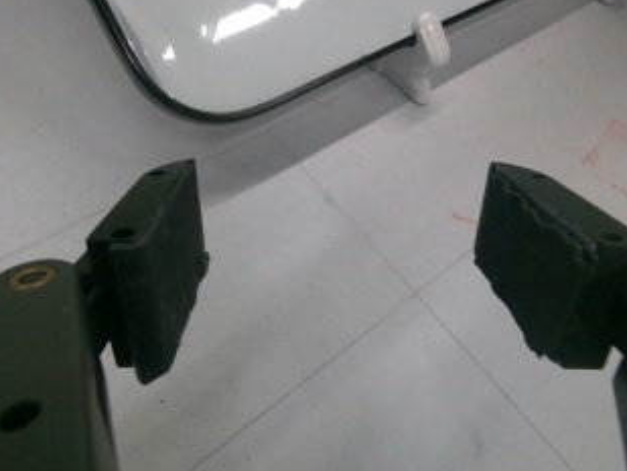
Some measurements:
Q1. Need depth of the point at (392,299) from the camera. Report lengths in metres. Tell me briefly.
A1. 0.158m.

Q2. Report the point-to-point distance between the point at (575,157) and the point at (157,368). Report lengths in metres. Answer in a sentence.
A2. I get 0.204m.

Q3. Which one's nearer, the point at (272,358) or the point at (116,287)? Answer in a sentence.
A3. The point at (116,287) is the nearer one.

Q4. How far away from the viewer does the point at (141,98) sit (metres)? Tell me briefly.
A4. Around 0.193m.

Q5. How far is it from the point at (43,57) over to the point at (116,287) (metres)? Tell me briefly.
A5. Straight line: 0.173m.

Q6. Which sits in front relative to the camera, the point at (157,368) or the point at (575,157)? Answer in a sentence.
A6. That's the point at (157,368).

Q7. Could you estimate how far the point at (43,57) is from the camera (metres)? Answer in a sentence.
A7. The depth is 0.197m.

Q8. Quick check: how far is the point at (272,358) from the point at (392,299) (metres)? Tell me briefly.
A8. Approximately 0.047m.

